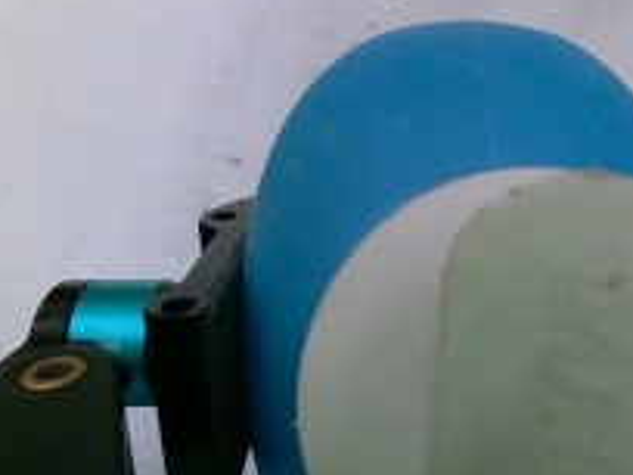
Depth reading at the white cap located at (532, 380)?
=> 57 mm.
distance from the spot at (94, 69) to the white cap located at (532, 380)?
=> 363 mm.
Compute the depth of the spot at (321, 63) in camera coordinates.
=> 355 mm.
